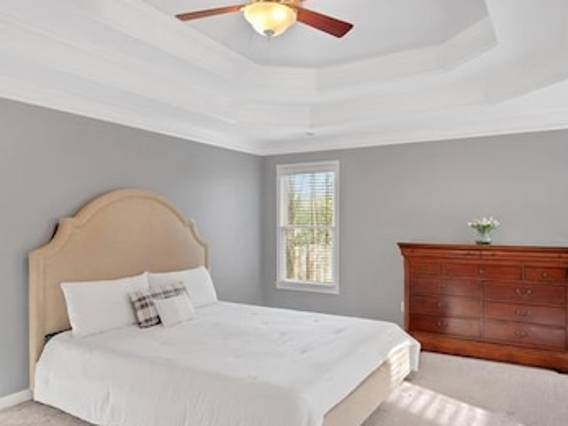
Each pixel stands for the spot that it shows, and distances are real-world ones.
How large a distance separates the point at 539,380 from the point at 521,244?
1.38m

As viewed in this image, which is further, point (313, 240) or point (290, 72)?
point (313, 240)

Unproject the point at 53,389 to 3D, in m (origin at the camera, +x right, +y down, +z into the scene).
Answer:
(-1.66, 1.26, 3.14)

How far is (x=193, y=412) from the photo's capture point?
2.48 m

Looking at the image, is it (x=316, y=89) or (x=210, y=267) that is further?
(x=210, y=267)

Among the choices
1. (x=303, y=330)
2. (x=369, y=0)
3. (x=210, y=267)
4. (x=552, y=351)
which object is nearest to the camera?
(x=369, y=0)

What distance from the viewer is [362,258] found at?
5.51 m

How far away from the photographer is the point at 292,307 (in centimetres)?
596

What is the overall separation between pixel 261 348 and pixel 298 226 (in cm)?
310

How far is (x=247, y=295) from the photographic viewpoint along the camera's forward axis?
5908 mm

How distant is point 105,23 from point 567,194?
4.34m

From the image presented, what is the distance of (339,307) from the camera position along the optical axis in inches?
222

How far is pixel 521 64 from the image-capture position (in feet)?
11.8

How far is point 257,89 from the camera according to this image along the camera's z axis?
4.23 metres

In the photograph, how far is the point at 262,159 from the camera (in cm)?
621

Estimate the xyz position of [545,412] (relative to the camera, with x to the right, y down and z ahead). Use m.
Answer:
(1.86, 1.42, 3.24)

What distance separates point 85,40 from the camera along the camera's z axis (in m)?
2.97

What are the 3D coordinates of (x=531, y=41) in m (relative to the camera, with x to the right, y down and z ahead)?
(1.69, -1.17, 3.12)

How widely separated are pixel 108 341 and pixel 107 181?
1.55m

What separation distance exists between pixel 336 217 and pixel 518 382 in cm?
266

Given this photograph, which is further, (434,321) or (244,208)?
(244,208)

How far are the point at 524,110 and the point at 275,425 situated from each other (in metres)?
3.70

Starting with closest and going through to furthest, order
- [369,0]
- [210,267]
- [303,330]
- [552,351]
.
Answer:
[369,0] < [303,330] < [552,351] < [210,267]
